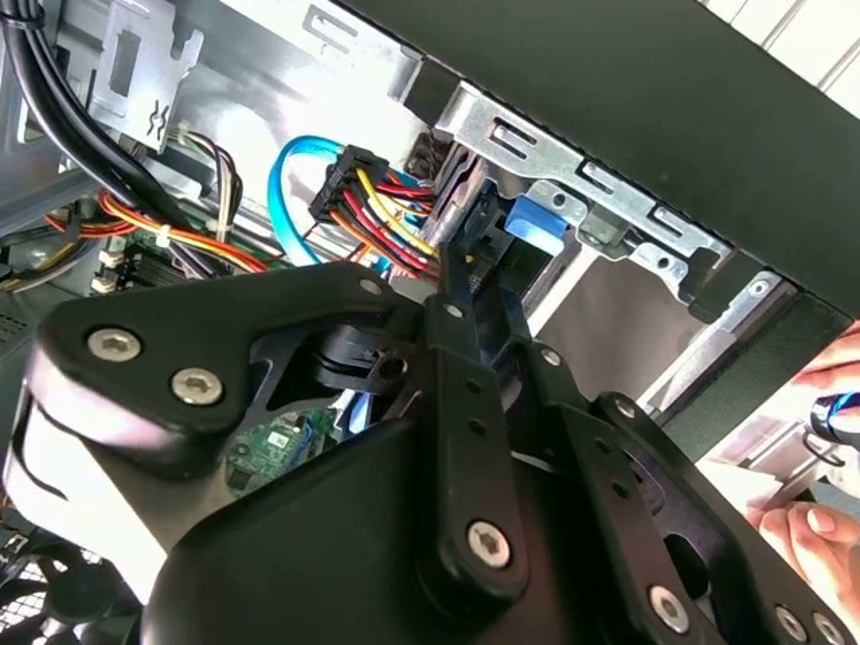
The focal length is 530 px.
Measured end to end, the blue bracket at 530,223 is approximately 1.6 cm.
